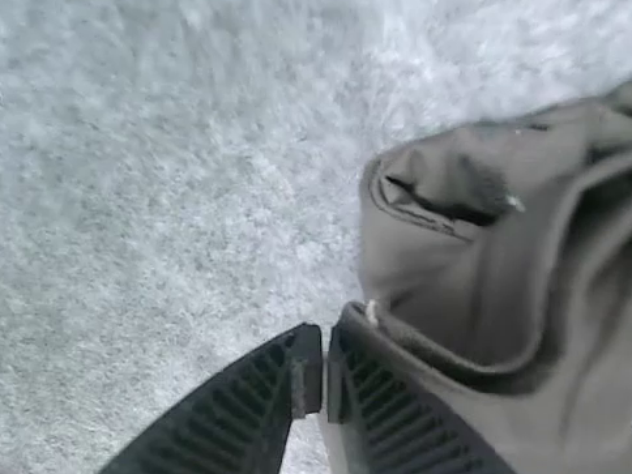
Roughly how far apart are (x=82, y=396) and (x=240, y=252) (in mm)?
88

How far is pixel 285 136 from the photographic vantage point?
5.89 inches

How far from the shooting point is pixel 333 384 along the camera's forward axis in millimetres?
121

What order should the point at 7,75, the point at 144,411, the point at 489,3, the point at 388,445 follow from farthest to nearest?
1. the point at 144,411
2. the point at 7,75
3. the point at 489,3
4. the point at 388,445

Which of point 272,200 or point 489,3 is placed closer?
point 489,3

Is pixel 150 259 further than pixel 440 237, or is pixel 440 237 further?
pixel 150 259

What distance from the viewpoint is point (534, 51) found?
13.0 centimetres

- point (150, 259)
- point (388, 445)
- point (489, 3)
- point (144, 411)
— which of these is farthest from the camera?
point (144, 411)

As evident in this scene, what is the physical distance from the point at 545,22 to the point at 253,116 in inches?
2.79

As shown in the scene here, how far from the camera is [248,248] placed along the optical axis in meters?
0.169

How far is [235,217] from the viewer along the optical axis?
0.165m

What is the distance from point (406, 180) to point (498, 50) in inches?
1.41

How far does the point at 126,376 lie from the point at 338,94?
123 millimetres

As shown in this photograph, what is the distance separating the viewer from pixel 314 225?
16.2cm

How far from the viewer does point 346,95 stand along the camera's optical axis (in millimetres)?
142

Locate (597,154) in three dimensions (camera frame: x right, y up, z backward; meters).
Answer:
(0.061, 0.018, -0.125)

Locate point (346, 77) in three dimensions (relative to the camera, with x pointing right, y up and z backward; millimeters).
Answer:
(7, 38, -139)

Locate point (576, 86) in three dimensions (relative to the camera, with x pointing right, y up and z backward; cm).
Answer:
(6.0, 3.5, -13.2)

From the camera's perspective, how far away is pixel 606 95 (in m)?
0.130

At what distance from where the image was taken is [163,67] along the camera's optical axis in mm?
145

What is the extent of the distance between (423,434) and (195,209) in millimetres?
95

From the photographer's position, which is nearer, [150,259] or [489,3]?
[489,3]
